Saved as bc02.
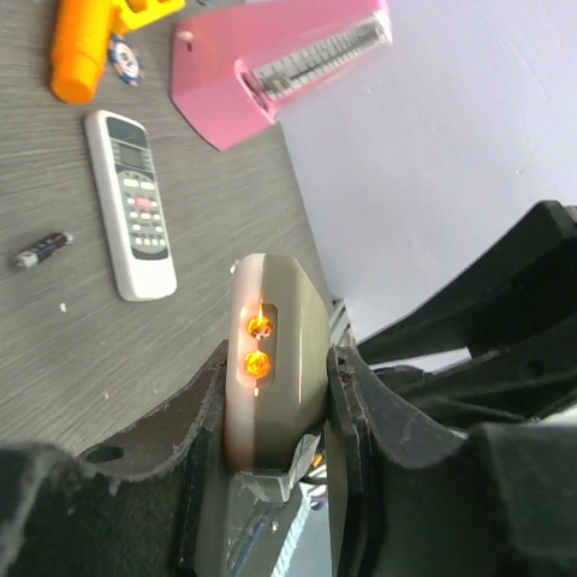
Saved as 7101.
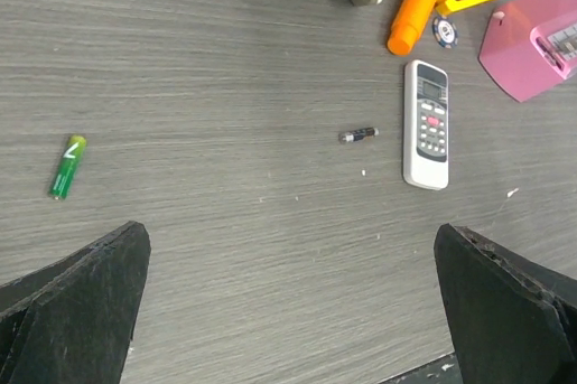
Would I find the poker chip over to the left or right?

right

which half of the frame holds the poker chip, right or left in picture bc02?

left

